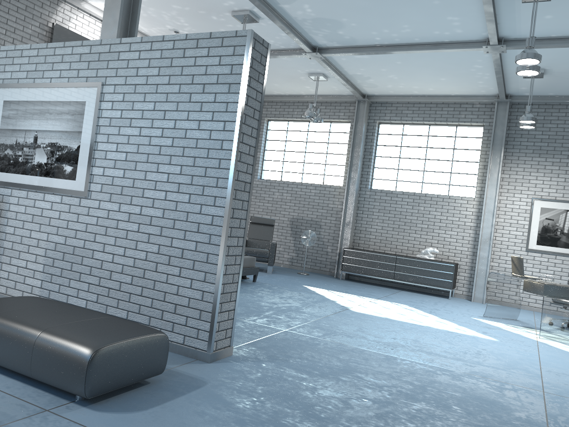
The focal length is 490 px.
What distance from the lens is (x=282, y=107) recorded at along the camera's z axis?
11.8 metres

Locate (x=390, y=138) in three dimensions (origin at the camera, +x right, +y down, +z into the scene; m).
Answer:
(2.33, -1.64, 10.80)

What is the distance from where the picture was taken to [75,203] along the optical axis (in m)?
4.37

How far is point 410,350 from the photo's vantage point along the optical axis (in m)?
4.84

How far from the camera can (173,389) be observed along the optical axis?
304cm

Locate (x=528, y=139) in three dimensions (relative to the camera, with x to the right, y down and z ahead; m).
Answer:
(4.66, -1.42, 9.42)

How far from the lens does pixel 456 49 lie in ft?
23.5

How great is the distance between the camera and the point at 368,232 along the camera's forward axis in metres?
10.7

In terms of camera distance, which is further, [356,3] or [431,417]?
[356,3]

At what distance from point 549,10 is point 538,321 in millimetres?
4755

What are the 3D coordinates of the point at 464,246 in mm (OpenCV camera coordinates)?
(3575, 658, 9801)

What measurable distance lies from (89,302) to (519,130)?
27.8ft

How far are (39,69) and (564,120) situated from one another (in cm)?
878

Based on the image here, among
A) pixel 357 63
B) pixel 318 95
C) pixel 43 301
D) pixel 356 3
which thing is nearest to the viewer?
pixel 43 301

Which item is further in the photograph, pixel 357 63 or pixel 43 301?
pixel 357 63

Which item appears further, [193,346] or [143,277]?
[143,277]

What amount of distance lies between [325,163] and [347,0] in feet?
17.6

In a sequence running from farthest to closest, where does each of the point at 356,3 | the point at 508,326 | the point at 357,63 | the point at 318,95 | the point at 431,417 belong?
1. the point at 318,95
2. the point at 357,63
3. the point at 508,326
4. the point at 356,3
5. the point at 431,417

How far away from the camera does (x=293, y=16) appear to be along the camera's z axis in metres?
7.01

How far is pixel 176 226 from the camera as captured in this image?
3.86 metres

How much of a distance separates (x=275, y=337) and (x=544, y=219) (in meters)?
6.76

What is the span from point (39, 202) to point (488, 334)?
5.36 m

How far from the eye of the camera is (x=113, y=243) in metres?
4.15
